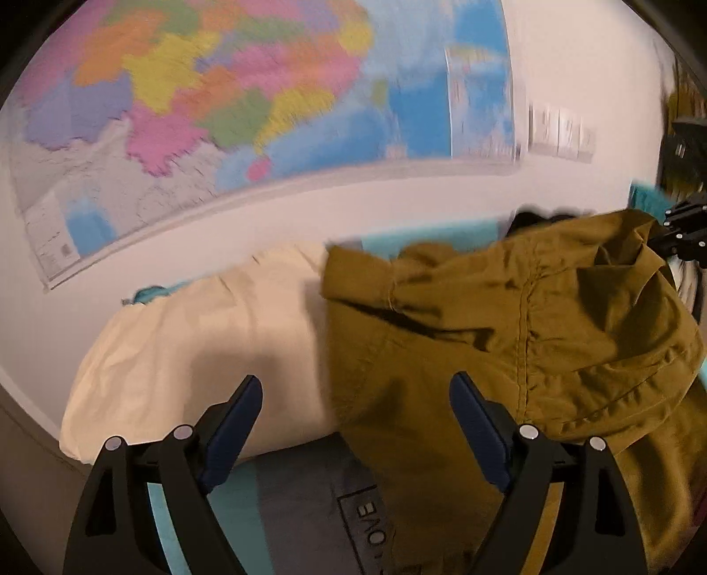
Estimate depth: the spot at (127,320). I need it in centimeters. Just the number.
27.1
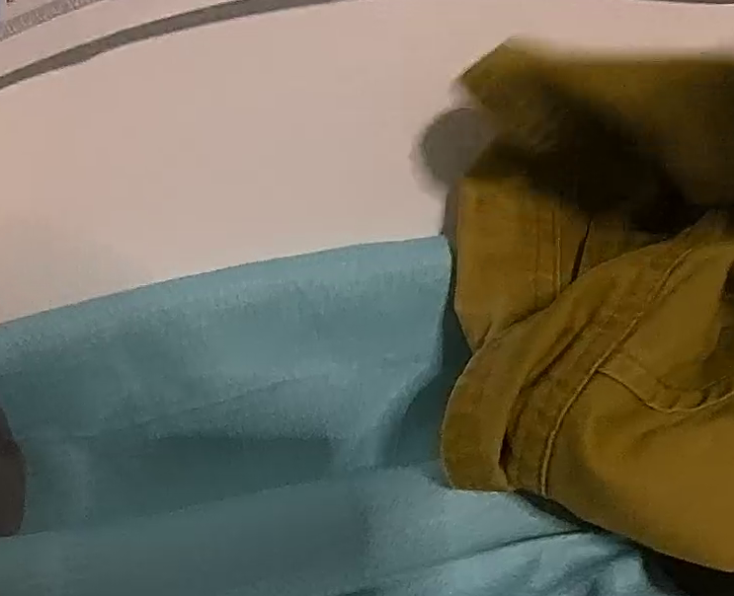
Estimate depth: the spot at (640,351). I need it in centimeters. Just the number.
13.5
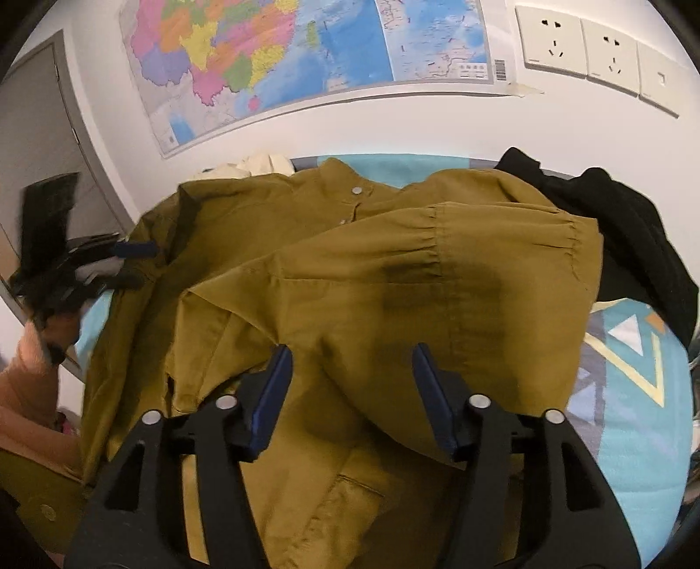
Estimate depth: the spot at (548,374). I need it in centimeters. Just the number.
11.7
